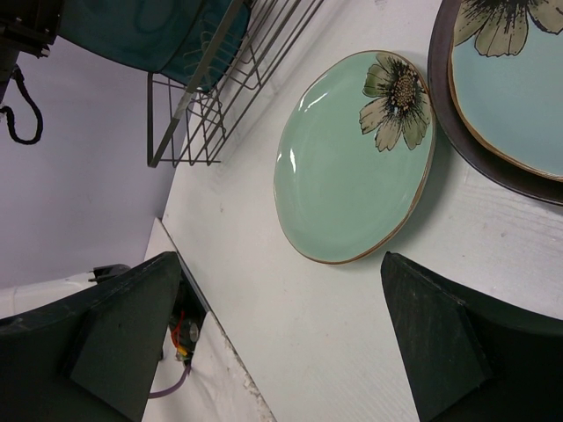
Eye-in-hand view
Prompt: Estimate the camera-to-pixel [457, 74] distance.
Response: 0.222 metres.

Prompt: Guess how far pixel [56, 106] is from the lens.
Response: 0.662 metres.

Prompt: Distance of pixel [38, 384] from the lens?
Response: 0.064 metres.

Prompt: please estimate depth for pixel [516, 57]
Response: 0.205 metres.

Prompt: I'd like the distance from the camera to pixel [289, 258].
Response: 0.385 metres.

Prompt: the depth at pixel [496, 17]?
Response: 0.215 metres.

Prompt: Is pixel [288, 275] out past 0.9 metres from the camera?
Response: No.

